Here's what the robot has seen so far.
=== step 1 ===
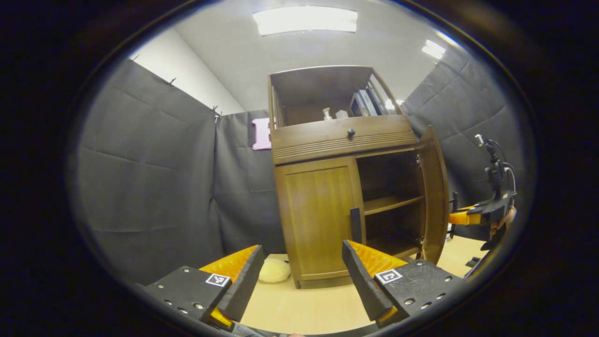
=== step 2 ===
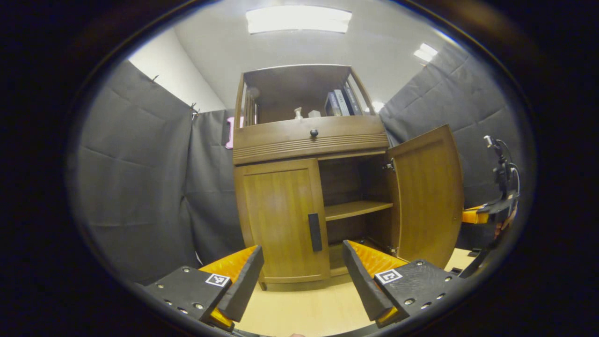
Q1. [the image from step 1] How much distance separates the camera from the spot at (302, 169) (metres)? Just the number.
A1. 0.438

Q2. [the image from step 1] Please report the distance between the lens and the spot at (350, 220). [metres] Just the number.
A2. 0.426

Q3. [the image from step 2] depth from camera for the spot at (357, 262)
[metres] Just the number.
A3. 0.085

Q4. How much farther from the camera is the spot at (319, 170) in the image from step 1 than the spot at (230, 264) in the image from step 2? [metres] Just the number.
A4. 0.357

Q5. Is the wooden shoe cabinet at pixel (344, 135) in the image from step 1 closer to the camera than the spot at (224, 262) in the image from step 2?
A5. No.

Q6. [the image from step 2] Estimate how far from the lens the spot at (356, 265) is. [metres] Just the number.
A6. 0.083

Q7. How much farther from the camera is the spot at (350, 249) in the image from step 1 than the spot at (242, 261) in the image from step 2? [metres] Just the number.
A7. 0.026

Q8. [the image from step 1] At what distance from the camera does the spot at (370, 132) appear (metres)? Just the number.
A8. 0.474

